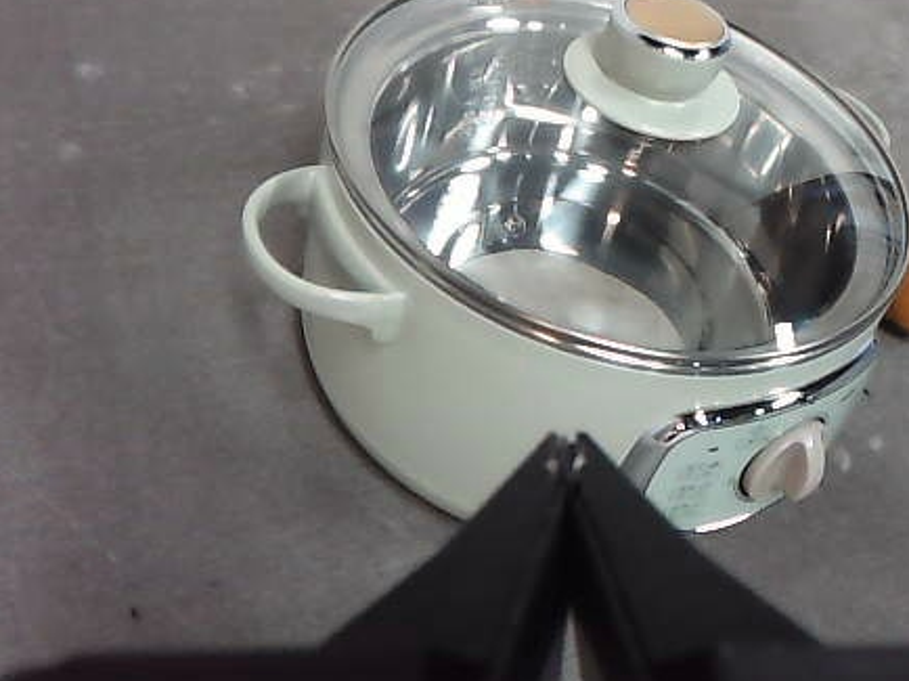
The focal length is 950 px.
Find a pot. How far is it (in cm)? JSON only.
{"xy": [512, 378], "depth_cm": 31.3}
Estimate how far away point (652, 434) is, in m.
0.321
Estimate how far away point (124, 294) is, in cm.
44.5
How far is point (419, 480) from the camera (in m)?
0.372
